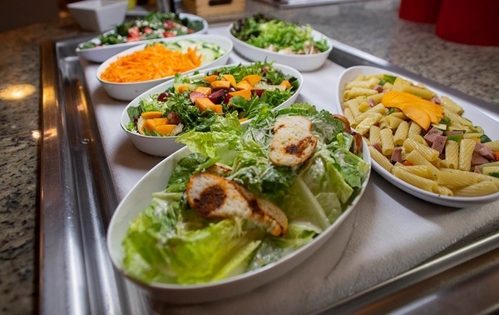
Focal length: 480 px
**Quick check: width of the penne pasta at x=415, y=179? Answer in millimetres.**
Roughly 12 mm

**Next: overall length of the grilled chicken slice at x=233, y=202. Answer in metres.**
Roughly 0.096 m

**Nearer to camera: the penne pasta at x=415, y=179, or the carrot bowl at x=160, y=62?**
The penne pasta

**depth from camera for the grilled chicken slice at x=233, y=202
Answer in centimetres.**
Roughly 42.3 cm

